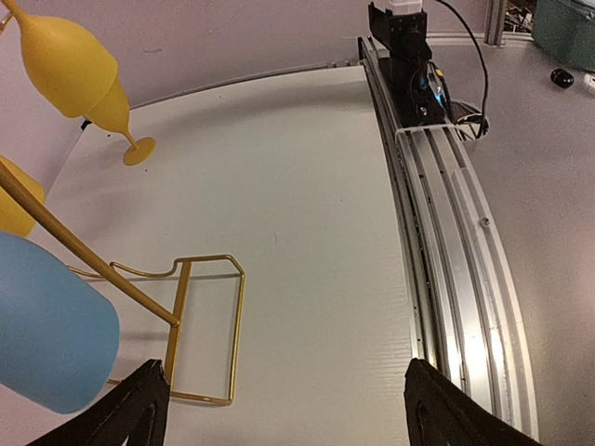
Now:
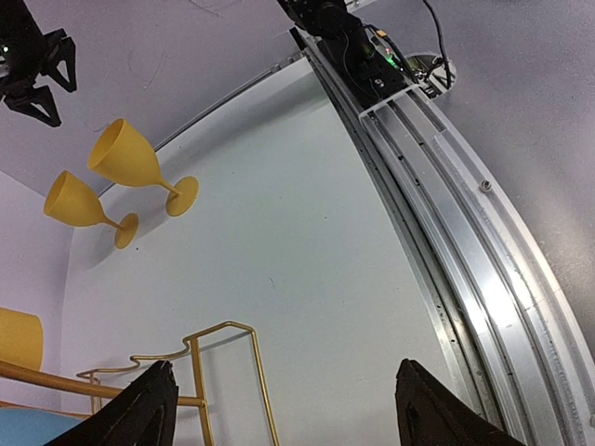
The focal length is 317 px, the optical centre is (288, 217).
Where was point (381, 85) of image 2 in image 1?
[424, 113]
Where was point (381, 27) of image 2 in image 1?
[441, 68]
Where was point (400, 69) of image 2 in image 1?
[443, 107]
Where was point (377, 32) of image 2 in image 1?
[436, 70]
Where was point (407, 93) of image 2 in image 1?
[443, 128]
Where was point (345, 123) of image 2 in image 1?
[381, 132]
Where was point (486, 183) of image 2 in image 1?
[486, 220]
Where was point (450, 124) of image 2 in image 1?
[470, 165]
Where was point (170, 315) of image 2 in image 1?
[161, 239]
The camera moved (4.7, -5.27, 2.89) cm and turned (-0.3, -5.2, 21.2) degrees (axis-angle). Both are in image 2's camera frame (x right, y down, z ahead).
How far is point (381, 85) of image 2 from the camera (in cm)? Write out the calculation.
In image 1: (424, 113)
Lens distortion: too large to triangulate
Depth by eye ~ 37.8 cm
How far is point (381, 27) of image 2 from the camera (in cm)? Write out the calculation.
In image 1: (441, 68)
Lens distortion: too large to triangulate
Depth by eye ~ 44.8 cm
